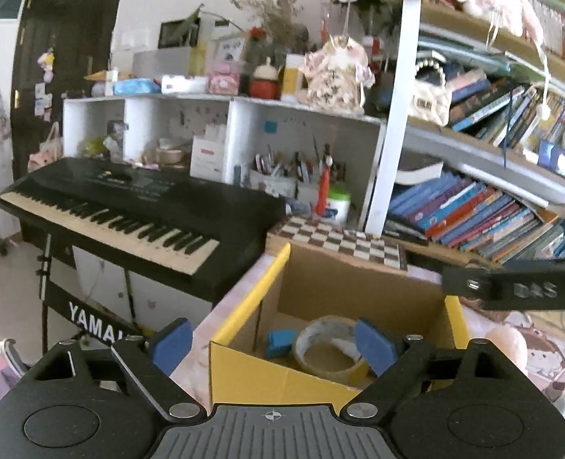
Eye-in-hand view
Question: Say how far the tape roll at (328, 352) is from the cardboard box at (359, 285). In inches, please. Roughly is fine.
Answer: approx 4 in

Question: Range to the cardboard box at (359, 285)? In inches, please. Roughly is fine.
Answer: 15 in.

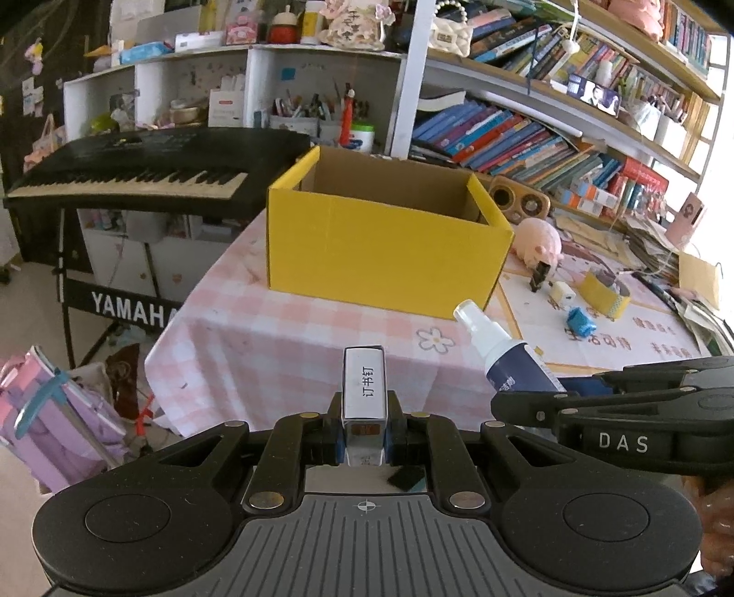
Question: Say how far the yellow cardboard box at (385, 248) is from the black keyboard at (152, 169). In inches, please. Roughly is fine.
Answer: approx 25 in

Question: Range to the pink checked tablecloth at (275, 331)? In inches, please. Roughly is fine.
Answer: 13 in.

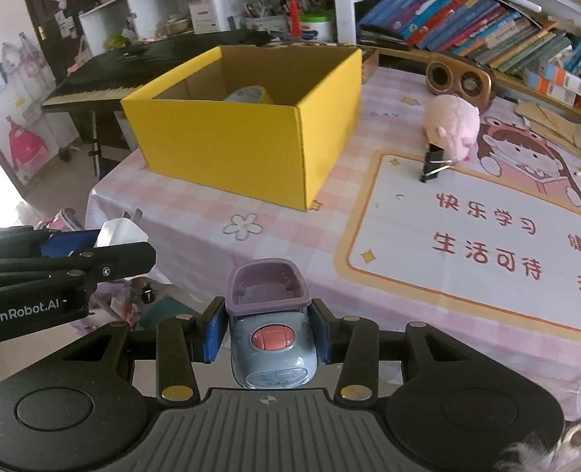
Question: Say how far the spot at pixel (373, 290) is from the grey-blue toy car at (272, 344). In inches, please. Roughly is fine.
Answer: approx 6 in

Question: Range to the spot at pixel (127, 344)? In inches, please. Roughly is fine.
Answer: 3 in.

